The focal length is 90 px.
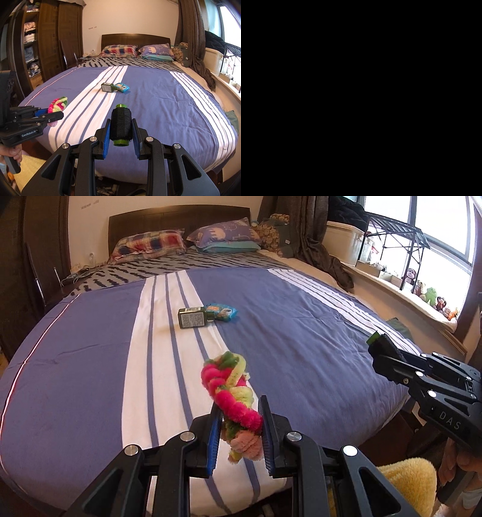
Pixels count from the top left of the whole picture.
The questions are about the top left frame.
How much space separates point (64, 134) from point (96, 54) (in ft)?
6.96

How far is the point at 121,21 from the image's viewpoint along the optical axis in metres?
1.46

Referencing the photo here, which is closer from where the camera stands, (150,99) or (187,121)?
(187,121)

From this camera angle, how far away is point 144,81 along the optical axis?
58.1cm

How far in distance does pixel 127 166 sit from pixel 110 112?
0.20 metres

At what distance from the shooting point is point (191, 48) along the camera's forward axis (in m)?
0.95

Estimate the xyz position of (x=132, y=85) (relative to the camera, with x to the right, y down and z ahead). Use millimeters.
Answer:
(70, -84, 538)

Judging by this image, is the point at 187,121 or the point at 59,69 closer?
the point at 187,121

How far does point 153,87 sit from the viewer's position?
0.52 m

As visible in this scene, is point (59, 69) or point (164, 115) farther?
point (59, 69)

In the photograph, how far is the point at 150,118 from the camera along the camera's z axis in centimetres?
30.5

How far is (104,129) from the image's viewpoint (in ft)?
0.30

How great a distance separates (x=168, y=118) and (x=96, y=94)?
349 mm

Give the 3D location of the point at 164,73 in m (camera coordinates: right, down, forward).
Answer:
(0.406, -0.233, 0.764)

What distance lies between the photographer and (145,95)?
1.433ft

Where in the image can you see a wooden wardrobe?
(45,45)

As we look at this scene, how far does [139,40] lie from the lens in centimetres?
157.6

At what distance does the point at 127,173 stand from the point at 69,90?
528 millimetres
